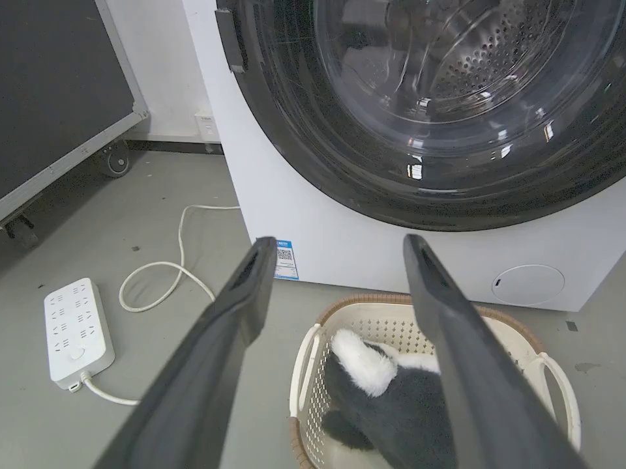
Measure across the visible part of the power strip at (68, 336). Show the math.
True span ≈ 10.9 cm
Endpoints: (47, 342), (107, 327)
Span in pixels = sqrt((107 - 47)^2 + (342 - 327)^2) = 62 px
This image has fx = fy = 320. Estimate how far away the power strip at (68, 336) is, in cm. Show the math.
Distance = focal length * true span / span in pixels = 320 * 10.9 / 62 = 56.3 cm
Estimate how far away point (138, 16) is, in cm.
90.4
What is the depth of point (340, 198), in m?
0.446
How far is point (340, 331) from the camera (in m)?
0.429
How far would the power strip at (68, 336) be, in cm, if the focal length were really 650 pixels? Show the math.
Distance = focal length * true span / span in pixels = 650 * 10.9 / 62 = 114.3 cm
